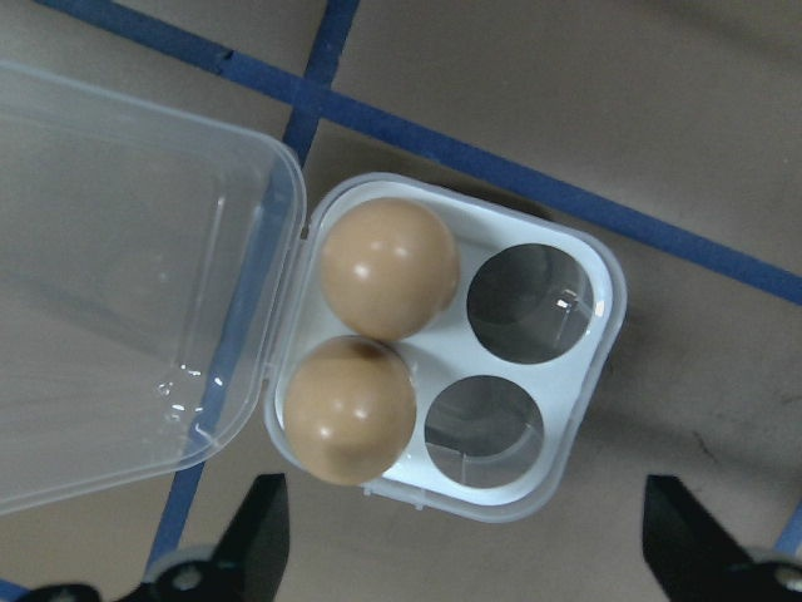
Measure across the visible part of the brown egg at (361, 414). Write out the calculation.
Physical span ≈ 3.9 cm
Edges: (287, 390), (412, 431)
Span in pixels = √((412 - 287)² + (431 - 390)²) = 132 px
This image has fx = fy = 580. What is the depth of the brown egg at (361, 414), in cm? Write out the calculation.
Depth = focal length · physical span / span in pixels = 580 · 3.9 / 132 = 17.1 cm
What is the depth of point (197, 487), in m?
0.233
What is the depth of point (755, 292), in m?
0.214
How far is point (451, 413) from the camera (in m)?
0.218
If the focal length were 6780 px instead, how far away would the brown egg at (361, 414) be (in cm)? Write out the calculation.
Depth = focal length · physical span / span in pixels = 6780 · 3.9 / 132 = 200.3 cm
